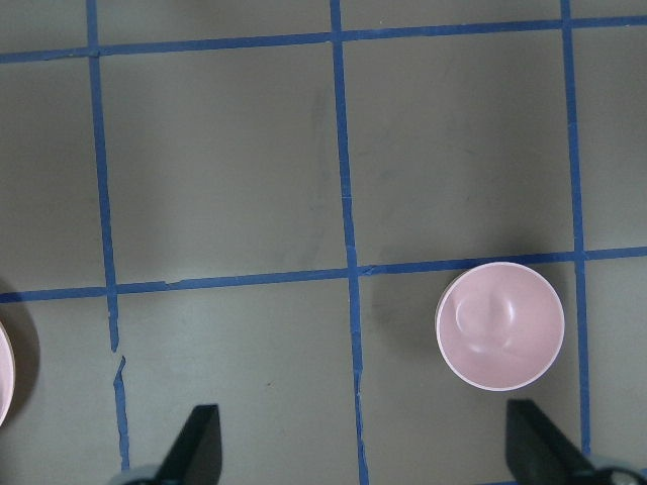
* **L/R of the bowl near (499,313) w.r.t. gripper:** right
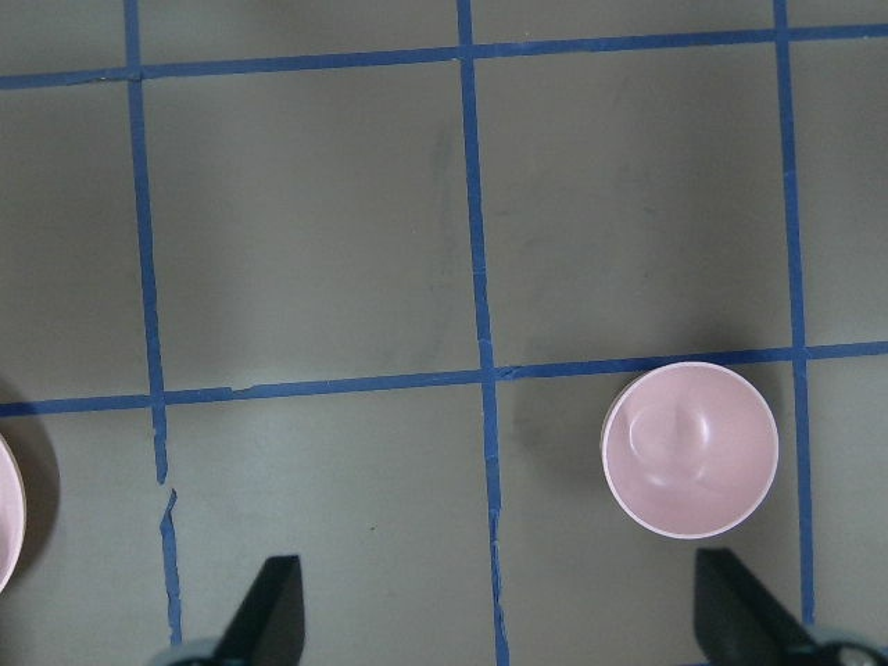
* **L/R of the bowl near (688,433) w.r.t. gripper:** right
